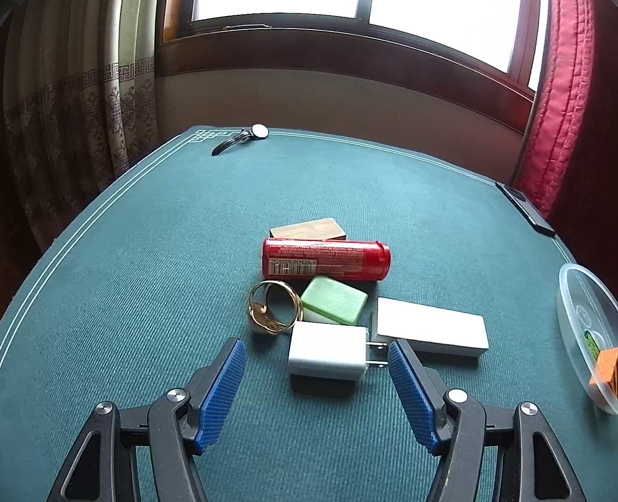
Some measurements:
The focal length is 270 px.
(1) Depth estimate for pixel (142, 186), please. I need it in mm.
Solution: Approximately 295 millimetres.
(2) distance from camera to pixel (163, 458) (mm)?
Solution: Approximately 43 millimetres.
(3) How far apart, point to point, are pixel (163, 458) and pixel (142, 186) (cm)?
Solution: Approximately 34.0 centimetres.
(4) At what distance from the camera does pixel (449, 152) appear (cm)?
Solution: Approximately 60.4 centimetres.
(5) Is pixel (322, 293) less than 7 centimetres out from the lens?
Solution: No.
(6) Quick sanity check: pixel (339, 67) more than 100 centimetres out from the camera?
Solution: No.
